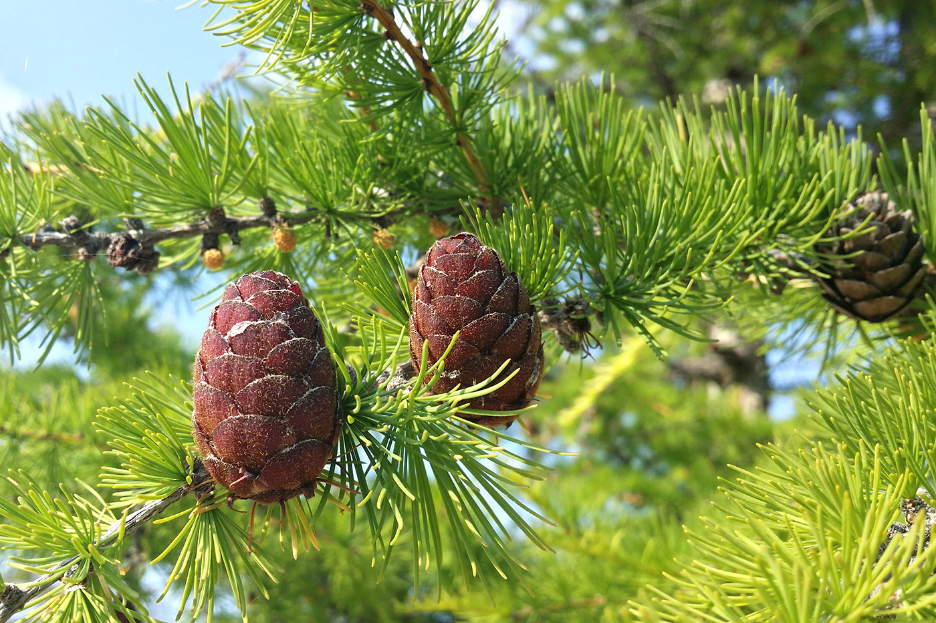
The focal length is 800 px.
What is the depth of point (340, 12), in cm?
15.4
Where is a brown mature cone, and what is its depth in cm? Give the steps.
Location: (265, 392)
Opposite edges: (261, 272), (269, 502)
Size in the image = √((269 − 261)² + (502 − 272)²) = 230 px
Actual size ≈ 3.4 cm
Distance = focal length × actual size / size in the image = 800 × 3.4 / 230 = 11.8 cm
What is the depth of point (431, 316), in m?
0.129
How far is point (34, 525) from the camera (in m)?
0.118
